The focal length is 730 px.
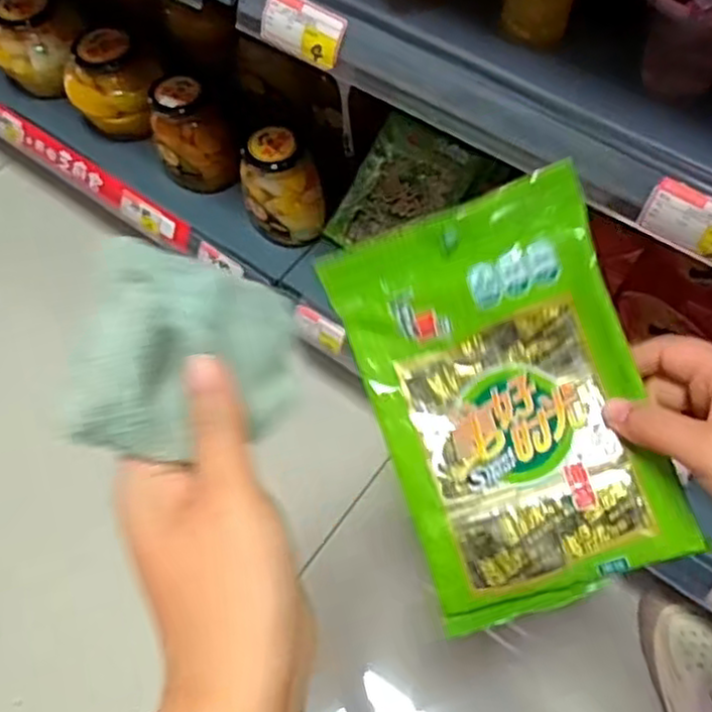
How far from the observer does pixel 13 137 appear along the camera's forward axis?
3.328 feet

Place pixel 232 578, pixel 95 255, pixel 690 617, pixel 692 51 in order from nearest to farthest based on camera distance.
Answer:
pixel 232 578 < pixel 692 51 < pixel 690 617 < pixel 95 255

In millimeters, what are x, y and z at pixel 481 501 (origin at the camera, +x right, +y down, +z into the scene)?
(65, 75, 376)

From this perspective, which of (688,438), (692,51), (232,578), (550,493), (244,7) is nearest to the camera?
(232,578)

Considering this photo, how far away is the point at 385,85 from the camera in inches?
20.57

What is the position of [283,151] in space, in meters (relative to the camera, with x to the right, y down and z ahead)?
(-0.079, -0.224, 0.794)

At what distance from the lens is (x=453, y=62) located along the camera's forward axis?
49.9 cm

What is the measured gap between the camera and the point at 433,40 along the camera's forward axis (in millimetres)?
502

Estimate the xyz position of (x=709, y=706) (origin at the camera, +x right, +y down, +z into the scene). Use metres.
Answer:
(0.344, 0.340, 0.708)

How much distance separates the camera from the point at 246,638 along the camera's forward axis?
0.25 meters

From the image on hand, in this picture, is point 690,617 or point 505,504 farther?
point 690,617

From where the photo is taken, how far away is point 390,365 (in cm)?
39.2

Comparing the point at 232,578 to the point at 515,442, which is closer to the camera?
the point at 232,578

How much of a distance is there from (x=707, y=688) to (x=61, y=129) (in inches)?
39.97

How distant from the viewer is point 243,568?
25.2cm

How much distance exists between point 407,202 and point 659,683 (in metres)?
0.58

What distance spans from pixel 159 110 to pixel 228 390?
2.155 feet

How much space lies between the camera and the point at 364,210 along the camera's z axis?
2.825 ft

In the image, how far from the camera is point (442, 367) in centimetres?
38.7

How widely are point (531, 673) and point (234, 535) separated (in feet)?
2.27

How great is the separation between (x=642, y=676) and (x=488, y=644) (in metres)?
0.17

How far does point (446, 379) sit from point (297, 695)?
176mm

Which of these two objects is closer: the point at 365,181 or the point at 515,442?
the point at 515,442
